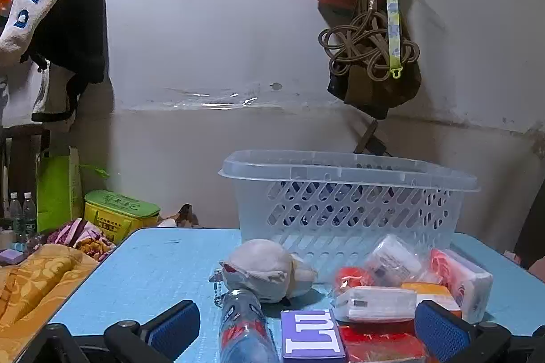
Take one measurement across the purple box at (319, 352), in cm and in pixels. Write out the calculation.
Actual span ≈ 3.8 cm
Edge pixels: (282, 353), (345, 352)
Span in the image = √((345 - 282)² + (353 - 352)²) = 63 px
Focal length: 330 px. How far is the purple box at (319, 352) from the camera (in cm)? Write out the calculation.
Distance from the camera = focal length × actual span / span in the image = 330 × 3.8 / 63 = 19.9 cm
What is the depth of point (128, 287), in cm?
31.8
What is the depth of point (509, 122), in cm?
113.8
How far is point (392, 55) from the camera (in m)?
0.783
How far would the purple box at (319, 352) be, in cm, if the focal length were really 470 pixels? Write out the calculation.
Distance from the camera = focal length × actual span / span in the image = 470 × 3.8 / 63 = 28.3 cm
